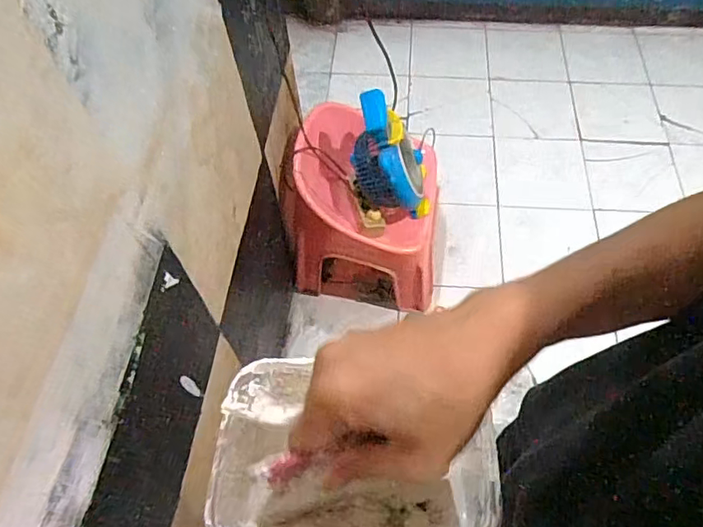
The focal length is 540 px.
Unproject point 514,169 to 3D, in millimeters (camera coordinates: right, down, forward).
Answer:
(522, -302, 1695)

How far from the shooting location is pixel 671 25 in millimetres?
1936

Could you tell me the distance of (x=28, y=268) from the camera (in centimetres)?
45.8

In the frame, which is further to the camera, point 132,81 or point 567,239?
point 567,239

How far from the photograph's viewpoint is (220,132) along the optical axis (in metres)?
0.869

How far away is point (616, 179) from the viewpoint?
1649 mm

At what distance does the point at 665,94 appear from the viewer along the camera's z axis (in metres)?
1.800

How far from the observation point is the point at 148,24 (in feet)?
2.027

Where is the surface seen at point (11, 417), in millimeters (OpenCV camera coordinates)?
(-272, 123, 454)

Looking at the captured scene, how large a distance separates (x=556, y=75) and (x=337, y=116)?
0.973 meters

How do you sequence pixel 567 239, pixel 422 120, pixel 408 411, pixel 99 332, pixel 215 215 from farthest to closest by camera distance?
1. pixel 422 120
2. pixel 567 239
3. pixel 215 215
4. pixel 99 332
5. pixel 408 411

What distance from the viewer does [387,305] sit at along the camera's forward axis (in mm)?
1468

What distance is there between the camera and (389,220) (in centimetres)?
128.8

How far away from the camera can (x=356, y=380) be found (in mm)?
251

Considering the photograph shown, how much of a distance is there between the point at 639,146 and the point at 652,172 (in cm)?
11.2

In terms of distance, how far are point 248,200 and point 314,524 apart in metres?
0.745

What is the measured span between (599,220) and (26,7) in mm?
1531

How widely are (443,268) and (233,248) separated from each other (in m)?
0.725

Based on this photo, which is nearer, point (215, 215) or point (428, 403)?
point (428, 403)

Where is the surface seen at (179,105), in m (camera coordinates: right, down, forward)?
(-0.222, -0.204, 0.710)

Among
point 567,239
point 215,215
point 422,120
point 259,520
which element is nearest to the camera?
point 259,520

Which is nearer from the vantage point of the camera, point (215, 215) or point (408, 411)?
point (408, 411)

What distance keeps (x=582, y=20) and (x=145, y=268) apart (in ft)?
6.289
